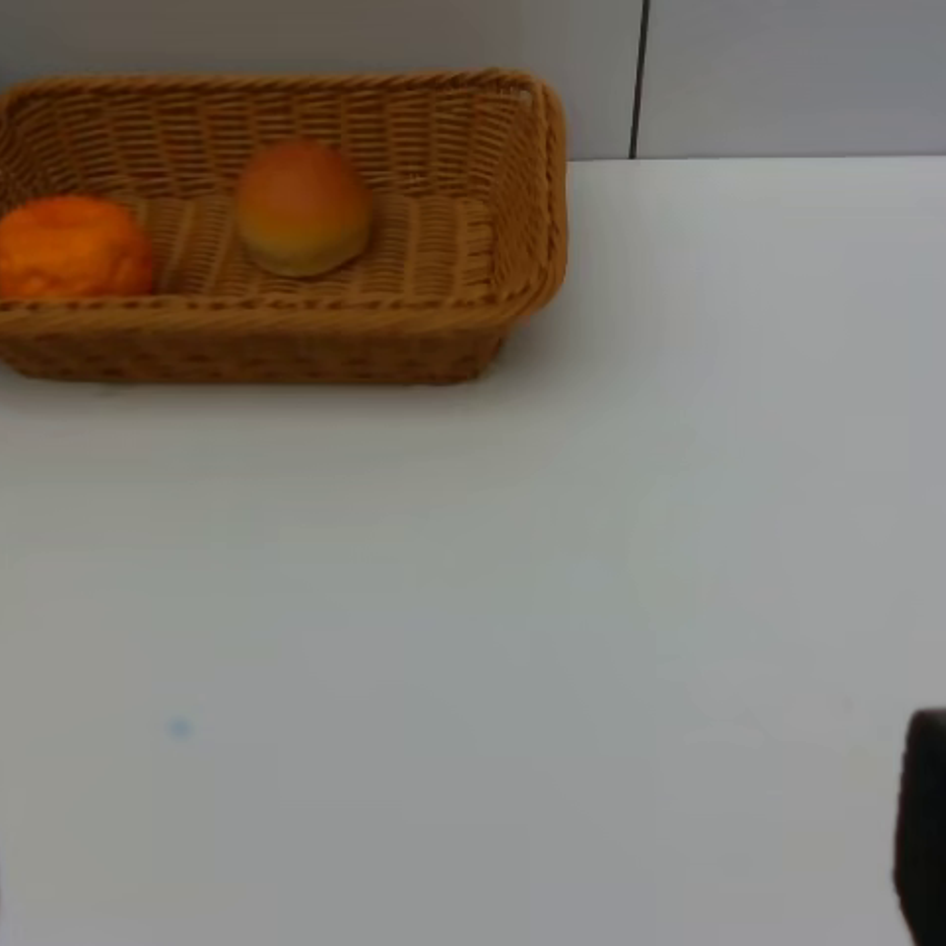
1. I need the approach-axis distance from the fingertips to the tangerine.
a) 6.1 inches b) 16.4 inches c) 10.0 inches
b)
2. the tan basket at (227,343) less than 40 inches from the end effector fingertips
a) Yes b) No
a)
3. Where's the tangerine relative to the claw, left or right?
a) left b) right
a)
